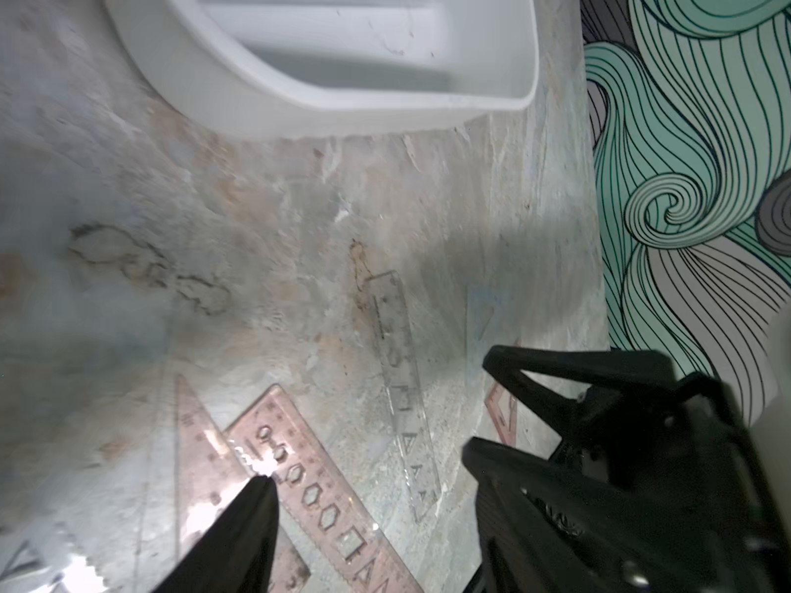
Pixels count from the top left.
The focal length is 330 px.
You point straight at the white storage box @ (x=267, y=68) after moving 30 mm left and 100 mm up.
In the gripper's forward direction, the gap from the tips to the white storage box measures 47 mm.
